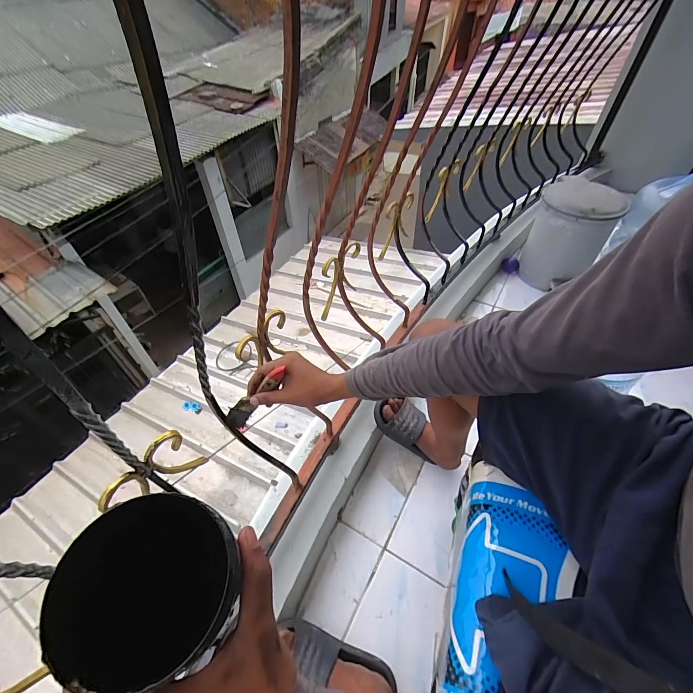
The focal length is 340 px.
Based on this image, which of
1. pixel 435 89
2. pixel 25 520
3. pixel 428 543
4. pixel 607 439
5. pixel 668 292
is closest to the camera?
pixel 668 292

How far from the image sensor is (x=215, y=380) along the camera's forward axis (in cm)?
244.5

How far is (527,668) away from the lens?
31.1cm

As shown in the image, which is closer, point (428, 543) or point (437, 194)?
point (428, 543)

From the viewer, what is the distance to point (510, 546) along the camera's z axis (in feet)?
1.504

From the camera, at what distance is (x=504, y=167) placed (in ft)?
4.700

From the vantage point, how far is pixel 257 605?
0.215 metres

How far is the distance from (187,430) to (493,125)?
228.3cm

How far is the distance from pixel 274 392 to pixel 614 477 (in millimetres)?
441

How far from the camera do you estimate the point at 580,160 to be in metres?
1.702

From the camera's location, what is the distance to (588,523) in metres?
0.406

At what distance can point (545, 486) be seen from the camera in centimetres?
43.9

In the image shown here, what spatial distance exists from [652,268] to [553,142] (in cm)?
179.0

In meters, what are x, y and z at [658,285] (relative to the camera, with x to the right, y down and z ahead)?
(0.220, -0.043, 0.241)

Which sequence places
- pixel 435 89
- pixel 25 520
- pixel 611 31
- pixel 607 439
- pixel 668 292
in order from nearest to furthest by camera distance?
1. pixel 668 292
2. pixel 607 439
3. pixel 435 89
4. pixel 611 31
5. pixel 25 520

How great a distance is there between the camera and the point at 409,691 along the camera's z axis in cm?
59.8

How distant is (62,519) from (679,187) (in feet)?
10.575

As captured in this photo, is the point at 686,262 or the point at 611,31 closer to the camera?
the point at 686,262

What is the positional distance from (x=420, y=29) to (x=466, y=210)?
1.036m

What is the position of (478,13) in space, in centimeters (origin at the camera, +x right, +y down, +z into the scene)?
(22.2, -56.1, 57.6)

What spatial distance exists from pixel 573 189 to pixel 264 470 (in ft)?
6.371

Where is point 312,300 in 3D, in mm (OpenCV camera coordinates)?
(-292, -395, 2951)

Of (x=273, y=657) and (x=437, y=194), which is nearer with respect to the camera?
(x=273, y=657)
